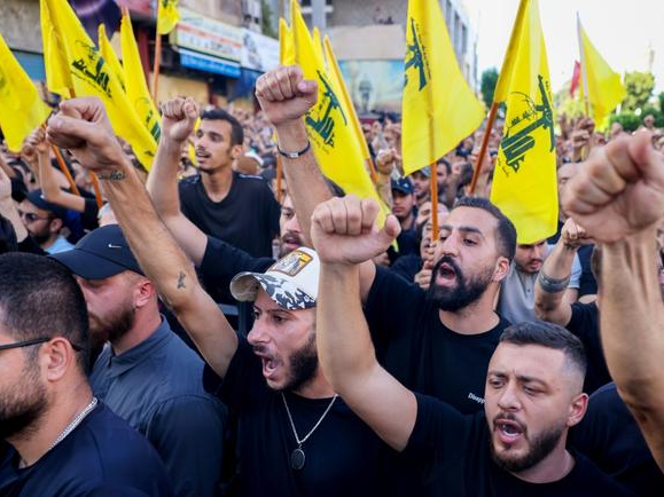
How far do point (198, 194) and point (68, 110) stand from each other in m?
2.56

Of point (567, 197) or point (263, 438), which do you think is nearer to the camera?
point (567, 197)

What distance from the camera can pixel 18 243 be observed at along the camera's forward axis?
365 cm

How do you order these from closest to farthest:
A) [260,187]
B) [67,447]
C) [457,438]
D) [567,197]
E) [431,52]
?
1. [567,197]
2. [67,447]
3. [457,438]
4. [431,52]
5. [260,187]

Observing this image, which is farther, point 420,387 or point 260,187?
point 260,187

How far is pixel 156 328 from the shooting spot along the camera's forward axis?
2603 mm

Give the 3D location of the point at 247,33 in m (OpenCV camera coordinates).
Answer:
(-3.56, -9.01, 27.44)

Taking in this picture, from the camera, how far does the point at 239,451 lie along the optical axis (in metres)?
2.37

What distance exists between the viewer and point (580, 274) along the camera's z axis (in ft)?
14.0

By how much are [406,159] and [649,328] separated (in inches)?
90.8

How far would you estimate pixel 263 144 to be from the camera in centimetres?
1410

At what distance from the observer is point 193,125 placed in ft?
10.1

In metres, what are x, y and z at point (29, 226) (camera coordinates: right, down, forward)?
(-2.33, -0.17, 5.00)

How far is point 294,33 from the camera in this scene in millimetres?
4012

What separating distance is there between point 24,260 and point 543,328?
1.72 metres

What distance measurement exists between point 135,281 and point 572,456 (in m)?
1.72

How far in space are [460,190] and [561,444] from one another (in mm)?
5826

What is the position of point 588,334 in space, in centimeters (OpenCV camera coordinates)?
(128, 43, 329)

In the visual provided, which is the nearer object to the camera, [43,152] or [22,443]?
[22,443]

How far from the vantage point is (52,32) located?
4438mm

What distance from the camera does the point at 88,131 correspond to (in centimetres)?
213

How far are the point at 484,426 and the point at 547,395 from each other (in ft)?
0.76

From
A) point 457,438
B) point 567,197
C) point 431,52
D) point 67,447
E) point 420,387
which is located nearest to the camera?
point 567,197
